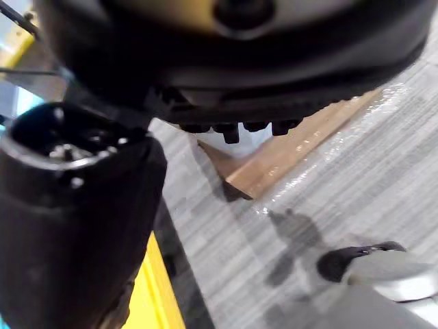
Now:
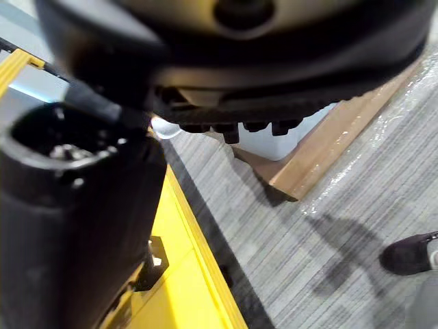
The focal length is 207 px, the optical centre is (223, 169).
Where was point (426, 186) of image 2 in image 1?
[365, 204]
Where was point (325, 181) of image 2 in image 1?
[280, 184]
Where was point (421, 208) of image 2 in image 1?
[357, 222]
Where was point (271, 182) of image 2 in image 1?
[228, 179]
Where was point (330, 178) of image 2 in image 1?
[285, 182]
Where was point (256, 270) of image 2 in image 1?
[202, 263]
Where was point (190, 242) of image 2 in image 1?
hidden
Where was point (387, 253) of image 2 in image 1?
[322, 259]
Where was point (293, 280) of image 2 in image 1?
[236, 276]
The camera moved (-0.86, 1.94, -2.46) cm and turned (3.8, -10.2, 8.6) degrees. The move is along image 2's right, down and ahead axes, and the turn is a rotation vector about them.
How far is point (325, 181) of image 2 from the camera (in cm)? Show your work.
In image 1: (280, 184)
Lens distortion: small
With the camera's turn undone = (280, 184) rotated by (-3.8, 10.2, -8.6) degrees = (325, 187)
Disparity in y = 187 - 181 = 6 px, too small to triangulate
Depth ~ 62.5 cm
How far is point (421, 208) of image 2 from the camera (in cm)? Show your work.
In image 1: (357, 222)
Lens distortion: small
With the camera's turn undone = (357, 222) rotated by (-3.8, 10.2, -8.6) degrees = (429, 219)
Disparity in y = 219 - 208 = 11 px
Pixels from centre = 219 - 169 = 50 px
Depth = (focal length * move down - pixels from centre * move ahead) / disparity = (207 * 1.94 - 50 * (-2.46)) / 11 = (401.58 - (-123)) / 11 = 524.58 / 11 = 47.7 cm
